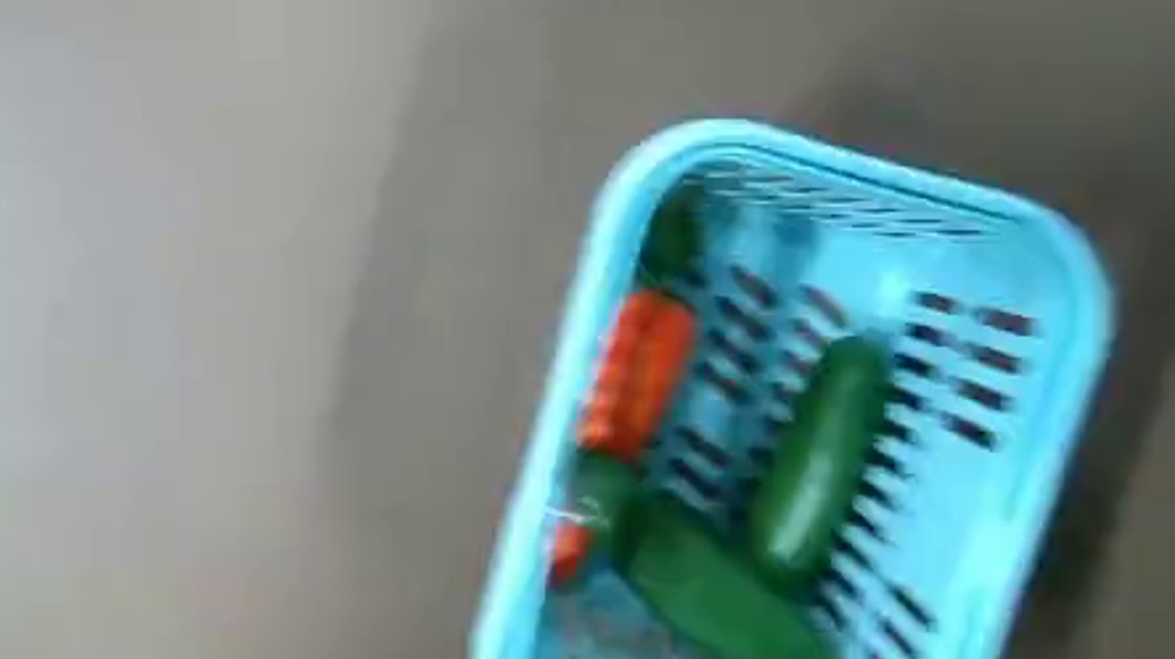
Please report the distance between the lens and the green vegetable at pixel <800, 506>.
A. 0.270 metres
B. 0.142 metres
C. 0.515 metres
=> C
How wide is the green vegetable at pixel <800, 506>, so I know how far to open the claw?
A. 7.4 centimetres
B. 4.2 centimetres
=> B
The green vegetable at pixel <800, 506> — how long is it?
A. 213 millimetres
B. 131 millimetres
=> B
